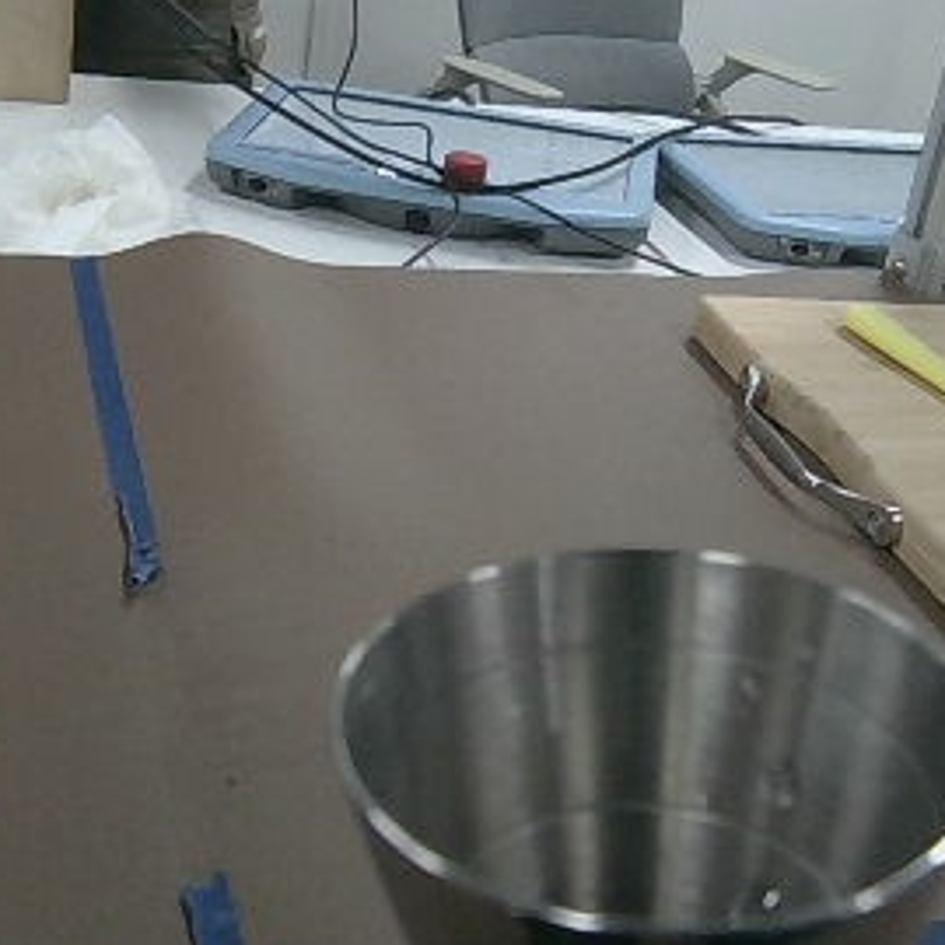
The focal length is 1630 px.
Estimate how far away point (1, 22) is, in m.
1.175
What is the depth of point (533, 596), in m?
0.197
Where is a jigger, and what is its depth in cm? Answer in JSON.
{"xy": [670, 792], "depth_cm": 19.9}
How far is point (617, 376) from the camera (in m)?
0.615
